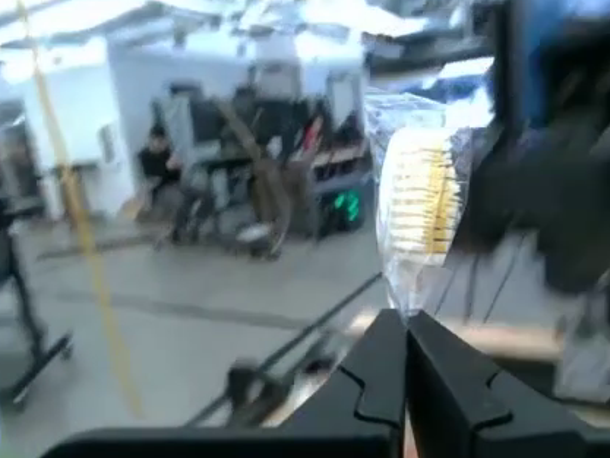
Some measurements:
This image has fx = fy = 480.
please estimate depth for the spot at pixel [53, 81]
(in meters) 5.60 meters
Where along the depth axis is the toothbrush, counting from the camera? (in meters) 0.10 meters
